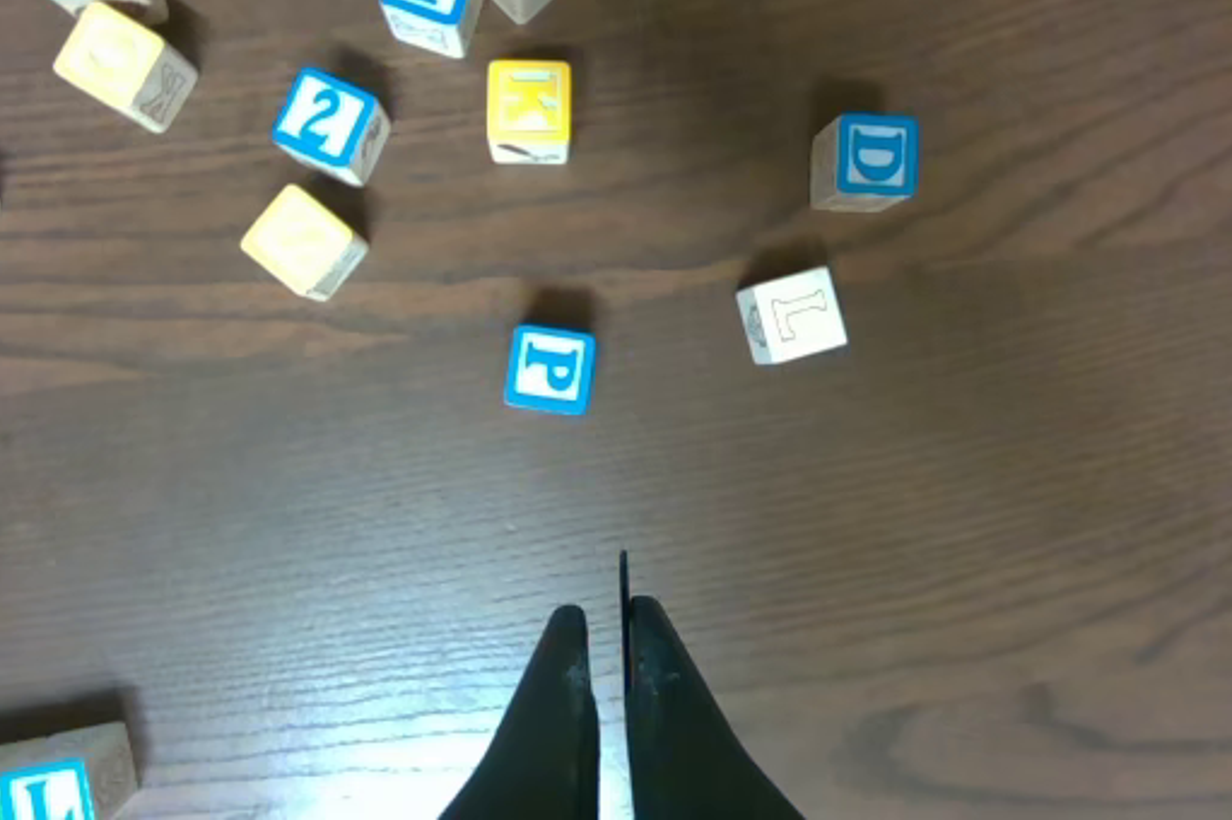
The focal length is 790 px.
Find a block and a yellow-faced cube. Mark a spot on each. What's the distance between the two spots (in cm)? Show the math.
Block: pixel (116, 61), depth ≈ 27.8 cm
Yellow-faced cube: pixel (529, 83), depth ≈ 28.8 cm
Offset in the image plane ≈ 14.8 cm
Depth offset = 28.8 − 27.8 = 1.0 cm
Total distance = √(offset in the image plane² + depth offset²) = √(14.8² + 1.0²) = 14.8 cm
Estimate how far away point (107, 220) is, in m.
0.309
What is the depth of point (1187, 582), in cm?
33.8
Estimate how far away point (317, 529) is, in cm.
31.4
